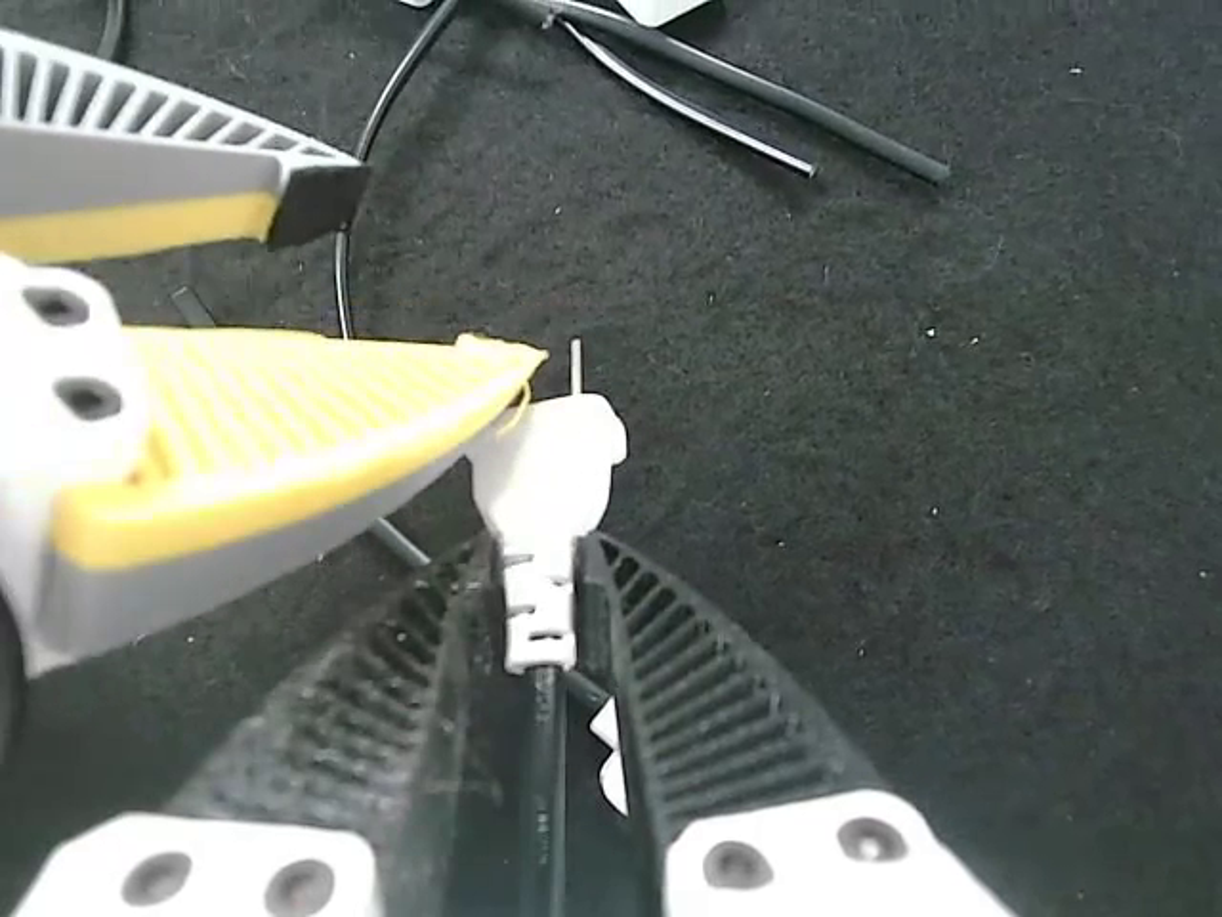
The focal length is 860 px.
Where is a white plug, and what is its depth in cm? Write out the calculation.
Pixel: (541, 486)
Endpoints: (541, 401), (576, 659)
Apparent span = √((576 - 541)² + (659 - 401)²) = 260 px
True span ≈ 3.8 cm
Distance = focal length × true span / apparent span = 860 × 3.8 / 260 = 12.6 cm
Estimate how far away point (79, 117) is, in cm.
9.7
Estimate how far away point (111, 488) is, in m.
0.075
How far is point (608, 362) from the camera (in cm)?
20.8
